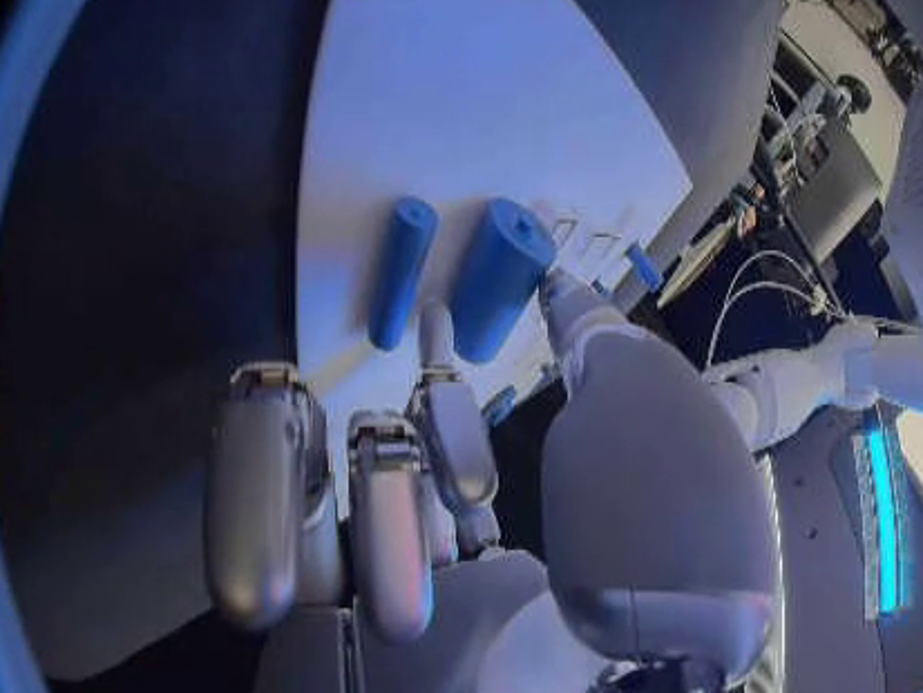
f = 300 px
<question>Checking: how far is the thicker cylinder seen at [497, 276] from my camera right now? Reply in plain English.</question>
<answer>The thicker cylinder seen at [497, 276] sits about 12.4 cm away.</answer>
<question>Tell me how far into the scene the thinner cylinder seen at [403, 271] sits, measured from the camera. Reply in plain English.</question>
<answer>It's roughly 9.1 cm from the lens.</answer>
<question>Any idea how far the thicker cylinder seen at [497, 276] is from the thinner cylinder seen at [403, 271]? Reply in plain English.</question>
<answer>Somewhere around 4.5 cm.</answer>
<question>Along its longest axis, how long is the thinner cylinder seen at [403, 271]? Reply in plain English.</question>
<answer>I'd say 4.7 cm.</answer>
